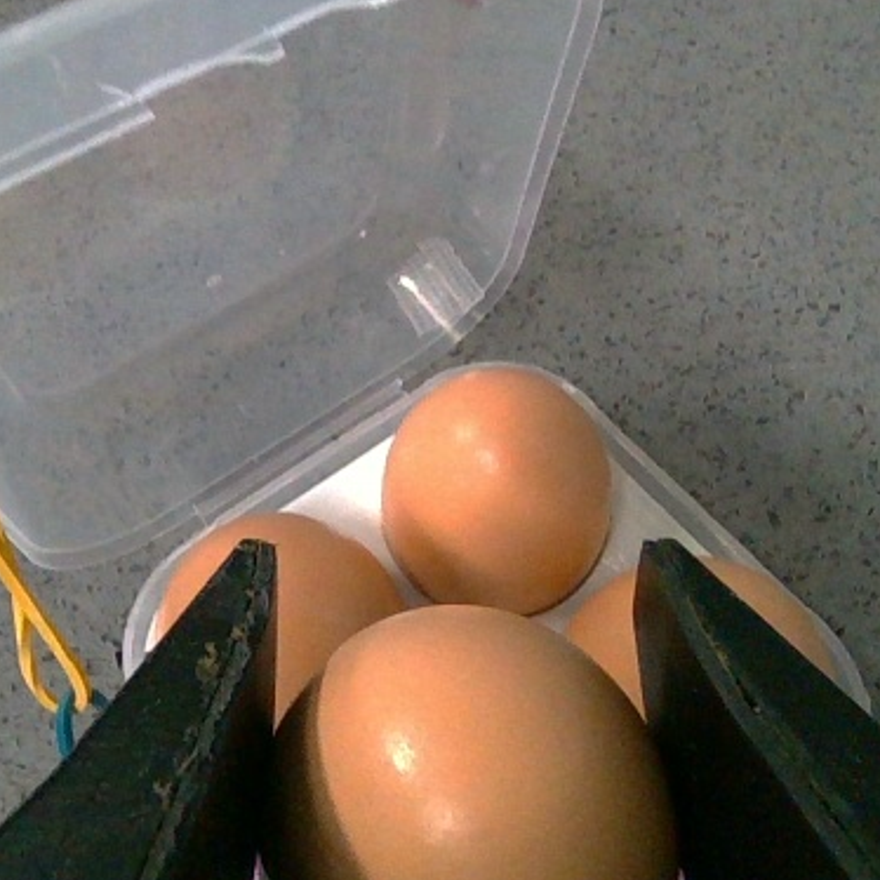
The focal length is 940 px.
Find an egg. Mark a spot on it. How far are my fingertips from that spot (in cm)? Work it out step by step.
Where the fingertips would meet: pixel (433, 572), depth ≈ 10.0 cm
Egg: pixel (464, 772), depth ≈ 7.4 cm
Forward = object depth − fingertip depth = 7.4 − 10.0 = -2.6 cm
Right of the fingertips ≈ 0.0 cm
Down from the fingertips ≈ 1.0 cm
Distance = √(forward² + right² + down²) = √((-2.6)² + 0.0² + 1.0²) = 2.8 cm
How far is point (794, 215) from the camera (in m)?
0.260
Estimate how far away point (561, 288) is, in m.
0.250
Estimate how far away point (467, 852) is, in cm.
7.2
